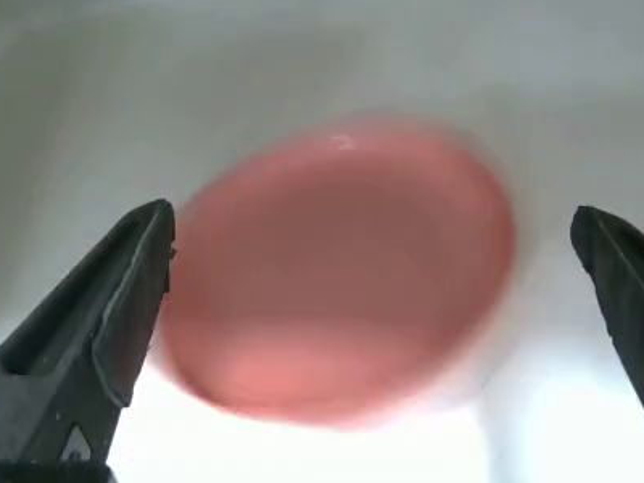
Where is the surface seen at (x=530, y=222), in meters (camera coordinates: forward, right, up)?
(0.257, 0.102, 0.009)

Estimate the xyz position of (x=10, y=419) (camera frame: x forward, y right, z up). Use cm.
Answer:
(7.0, -4.0, -2.3)

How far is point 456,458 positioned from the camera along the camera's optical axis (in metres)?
0.196

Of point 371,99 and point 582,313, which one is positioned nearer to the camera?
point 582,313

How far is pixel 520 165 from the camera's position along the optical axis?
28.5 cm

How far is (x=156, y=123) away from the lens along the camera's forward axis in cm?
44.1

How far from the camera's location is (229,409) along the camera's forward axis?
0.796 feet

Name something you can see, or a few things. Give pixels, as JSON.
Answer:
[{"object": "red plate", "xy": [340, 272]}]

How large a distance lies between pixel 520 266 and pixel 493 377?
5.7cm

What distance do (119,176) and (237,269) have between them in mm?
169

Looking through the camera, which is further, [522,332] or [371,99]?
[371,99]

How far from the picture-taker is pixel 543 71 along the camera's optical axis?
1.083 ft

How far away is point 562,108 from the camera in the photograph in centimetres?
30.3

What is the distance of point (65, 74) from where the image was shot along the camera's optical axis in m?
0.563

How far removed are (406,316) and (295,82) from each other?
0.794ft

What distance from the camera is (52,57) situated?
604 millimetres

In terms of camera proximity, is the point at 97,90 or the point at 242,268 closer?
the point at 242,268

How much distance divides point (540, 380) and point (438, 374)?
39 millimetres
